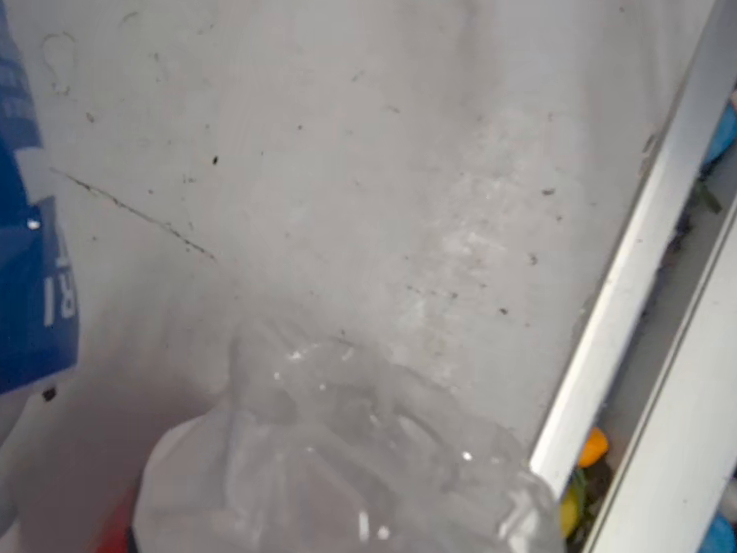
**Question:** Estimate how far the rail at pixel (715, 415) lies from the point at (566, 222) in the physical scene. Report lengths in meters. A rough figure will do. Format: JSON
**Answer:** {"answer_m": 0.05}

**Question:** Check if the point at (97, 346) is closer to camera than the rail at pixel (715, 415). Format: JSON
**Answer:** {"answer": true}

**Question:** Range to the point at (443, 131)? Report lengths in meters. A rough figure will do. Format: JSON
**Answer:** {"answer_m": 0.14}

